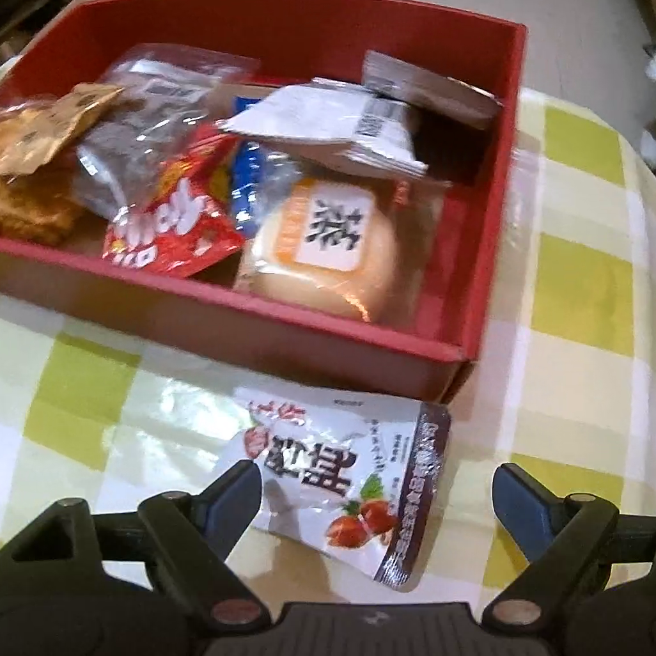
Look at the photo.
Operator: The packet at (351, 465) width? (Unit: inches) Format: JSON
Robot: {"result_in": 2.3}
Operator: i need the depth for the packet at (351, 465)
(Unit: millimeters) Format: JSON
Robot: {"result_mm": 168}
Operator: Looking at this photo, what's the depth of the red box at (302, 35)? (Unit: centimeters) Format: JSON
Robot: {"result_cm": 21.8}
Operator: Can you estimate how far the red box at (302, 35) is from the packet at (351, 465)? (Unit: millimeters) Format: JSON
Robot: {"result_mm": 226}
